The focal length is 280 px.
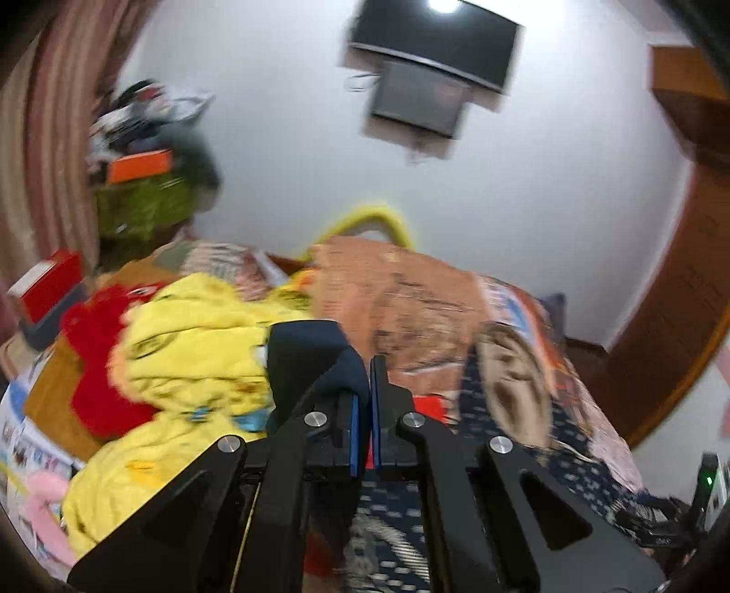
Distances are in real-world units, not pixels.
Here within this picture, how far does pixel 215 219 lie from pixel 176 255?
737 mm

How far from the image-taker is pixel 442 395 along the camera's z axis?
1.533 ft

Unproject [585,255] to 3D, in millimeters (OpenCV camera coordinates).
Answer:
(1374, -249, 1347)

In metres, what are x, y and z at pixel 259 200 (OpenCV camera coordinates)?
(-0.548, -0.488, 1.310)

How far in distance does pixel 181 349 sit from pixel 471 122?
1.362 m

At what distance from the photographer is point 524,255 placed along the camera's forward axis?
1393mm

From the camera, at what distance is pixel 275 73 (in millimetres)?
962

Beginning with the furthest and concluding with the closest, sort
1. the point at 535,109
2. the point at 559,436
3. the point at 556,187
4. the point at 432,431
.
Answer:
1. the point at 556,187
2. the point at 535,109
3. the point at 559,436
4. the point at 432,431

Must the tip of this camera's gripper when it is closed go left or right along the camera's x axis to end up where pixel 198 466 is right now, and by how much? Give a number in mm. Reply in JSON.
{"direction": "left", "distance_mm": 44}

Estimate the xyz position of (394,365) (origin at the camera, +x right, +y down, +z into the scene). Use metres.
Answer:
(0.054, 0.131, 0.511)

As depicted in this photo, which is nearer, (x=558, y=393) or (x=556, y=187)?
(x=558, y=393)

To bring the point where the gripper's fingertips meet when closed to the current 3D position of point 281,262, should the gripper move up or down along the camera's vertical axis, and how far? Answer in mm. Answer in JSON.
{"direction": "up", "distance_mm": 133}

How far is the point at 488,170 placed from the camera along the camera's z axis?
1.173m

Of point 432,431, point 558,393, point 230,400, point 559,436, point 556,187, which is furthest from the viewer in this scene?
point 556,187

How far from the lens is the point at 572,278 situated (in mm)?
1438

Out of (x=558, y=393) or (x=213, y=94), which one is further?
(x=213, y=94)

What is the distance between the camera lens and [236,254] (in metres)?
0.786

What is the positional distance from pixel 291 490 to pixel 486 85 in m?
1.393

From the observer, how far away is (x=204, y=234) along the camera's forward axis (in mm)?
1412

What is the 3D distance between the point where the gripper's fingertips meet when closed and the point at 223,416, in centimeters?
23.2

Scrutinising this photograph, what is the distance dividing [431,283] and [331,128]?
3.055 ft

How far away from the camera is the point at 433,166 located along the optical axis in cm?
118.9

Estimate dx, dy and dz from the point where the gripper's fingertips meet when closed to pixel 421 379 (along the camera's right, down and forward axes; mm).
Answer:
(104, 124, 372)

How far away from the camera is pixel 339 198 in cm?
130.1

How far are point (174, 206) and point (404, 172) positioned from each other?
1126mm

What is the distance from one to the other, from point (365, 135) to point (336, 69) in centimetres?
36.6

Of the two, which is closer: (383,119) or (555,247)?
(383,119)
